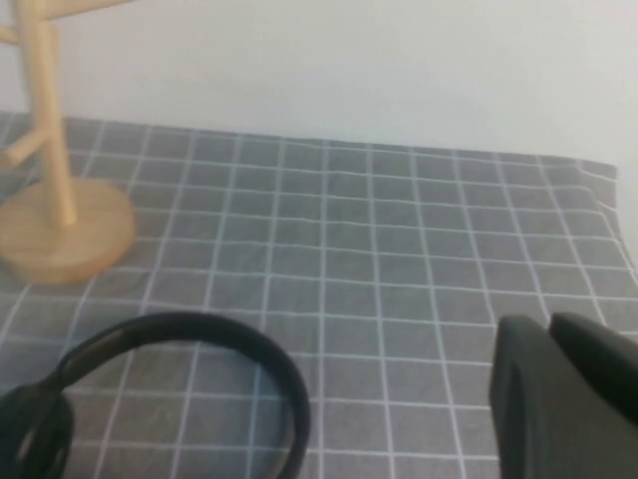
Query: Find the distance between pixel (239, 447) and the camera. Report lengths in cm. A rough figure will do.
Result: It's roughly 43 centimetres from the lens.
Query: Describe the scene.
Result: A grey surface with a white grid of lines lies in front of a plain, pale wall. A light wooden stand with a round base is at the upper left, and a black curved band, which looks like part of a pair of headphones, is at the lower left. A dark, blurry shape, likely part of the gripper, shows at the lower right.
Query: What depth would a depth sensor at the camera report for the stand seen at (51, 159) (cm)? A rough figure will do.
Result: I'd estimate 50 centimetres.
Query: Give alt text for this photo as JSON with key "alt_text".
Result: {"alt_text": "A black curved band and a light wooden stand with a round base on a grey surface marked with a white grid."}
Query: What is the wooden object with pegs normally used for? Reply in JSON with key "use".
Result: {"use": "holding or hanging small items on its pegs"}
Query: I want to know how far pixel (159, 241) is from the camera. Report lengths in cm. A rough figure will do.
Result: Estimated at 58 centimetres.
